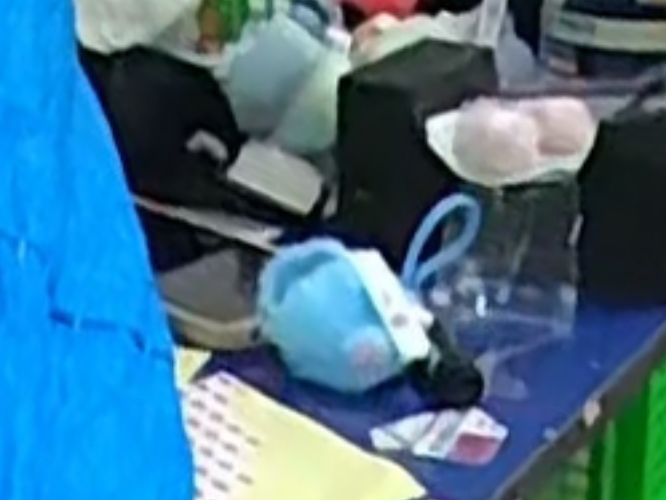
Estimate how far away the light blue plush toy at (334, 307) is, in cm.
65.7
